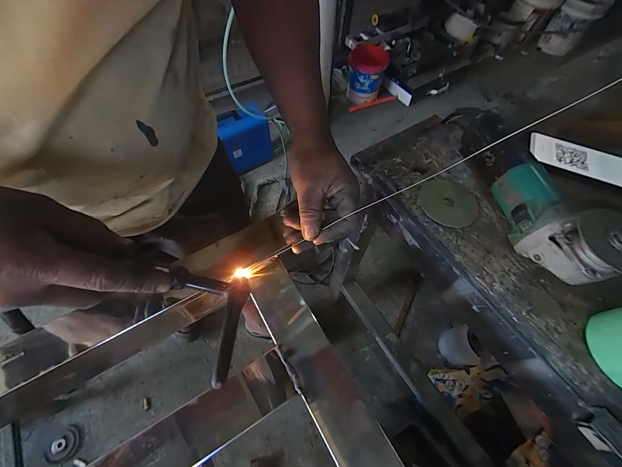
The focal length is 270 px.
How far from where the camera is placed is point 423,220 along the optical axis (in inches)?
14.80

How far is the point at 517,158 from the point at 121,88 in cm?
44.2

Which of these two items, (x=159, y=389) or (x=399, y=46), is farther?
(x=399, y=46)

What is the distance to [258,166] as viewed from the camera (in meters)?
1.31

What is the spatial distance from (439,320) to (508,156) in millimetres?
799

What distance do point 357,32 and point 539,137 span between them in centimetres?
137.9

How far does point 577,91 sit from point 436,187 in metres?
0.33

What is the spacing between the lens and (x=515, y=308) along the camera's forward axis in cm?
31.6

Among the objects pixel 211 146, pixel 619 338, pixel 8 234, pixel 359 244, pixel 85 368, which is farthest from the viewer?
pixel 85 368

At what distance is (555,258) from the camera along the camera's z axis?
29.2 centimetres

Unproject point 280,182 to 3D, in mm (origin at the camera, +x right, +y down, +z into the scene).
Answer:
(-144, -239, 1270)

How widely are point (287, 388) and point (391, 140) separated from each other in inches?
31.86

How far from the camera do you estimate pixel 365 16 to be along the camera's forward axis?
57.24 inches

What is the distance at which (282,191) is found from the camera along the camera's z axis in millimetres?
1252

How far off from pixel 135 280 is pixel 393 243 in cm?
96.0

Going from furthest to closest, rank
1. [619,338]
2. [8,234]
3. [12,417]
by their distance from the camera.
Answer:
[12,417] > [619,338] > [8,234]

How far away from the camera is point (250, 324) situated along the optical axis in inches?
35.67

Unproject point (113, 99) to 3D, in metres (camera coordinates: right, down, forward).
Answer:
(-0.161, -0.110, 0.222)

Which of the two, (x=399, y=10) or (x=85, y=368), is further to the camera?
(x=399, y=10)

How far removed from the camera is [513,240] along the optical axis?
1.106ft

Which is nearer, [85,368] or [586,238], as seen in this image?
[586,238]

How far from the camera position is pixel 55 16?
0.473ft

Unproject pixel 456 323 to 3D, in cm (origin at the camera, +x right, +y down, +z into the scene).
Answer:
(52.2, 32.3, 96.4)
